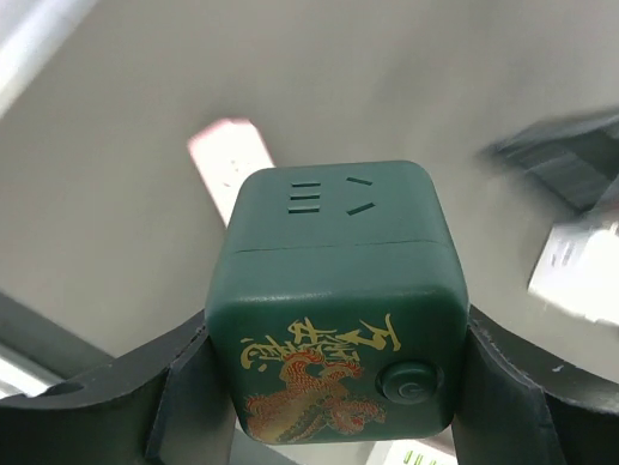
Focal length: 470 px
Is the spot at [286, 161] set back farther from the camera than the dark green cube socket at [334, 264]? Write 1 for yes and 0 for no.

1

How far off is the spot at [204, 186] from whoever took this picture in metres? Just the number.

0.362

